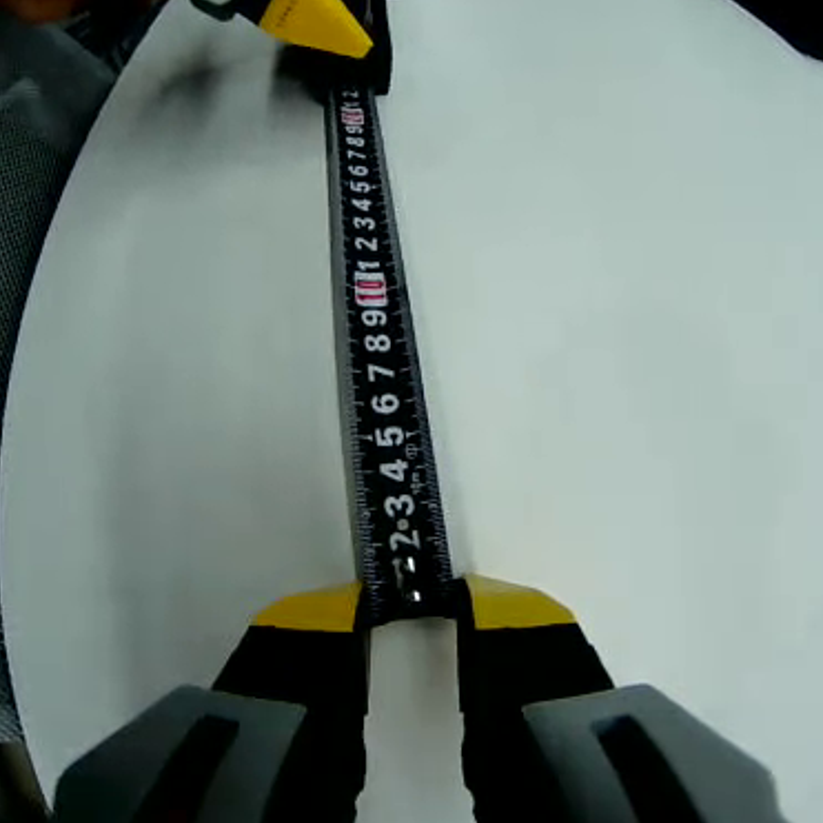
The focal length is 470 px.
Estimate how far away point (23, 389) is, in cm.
16.3
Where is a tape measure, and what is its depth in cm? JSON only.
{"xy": [398, 520], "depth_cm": 11.9}
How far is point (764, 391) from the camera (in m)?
0.14
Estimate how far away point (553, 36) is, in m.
0.23
